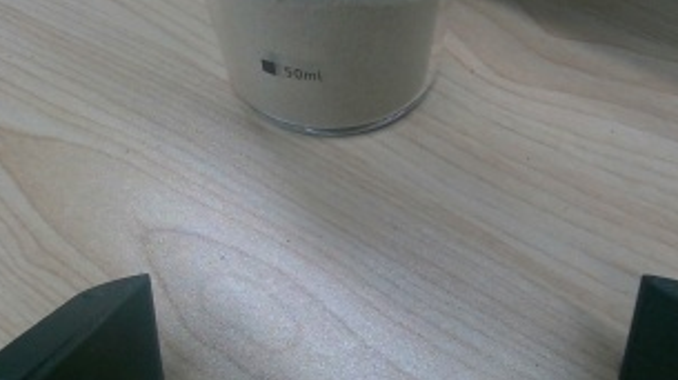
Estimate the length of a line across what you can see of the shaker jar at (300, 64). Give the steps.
Actual size ≈ 5.0 cm
Endpoints: (227, 64), (432, 64)
Size in pixels = 432 - 227 = 205 px
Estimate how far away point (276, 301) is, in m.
0.10
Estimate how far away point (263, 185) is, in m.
0.12
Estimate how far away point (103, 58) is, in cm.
13.7
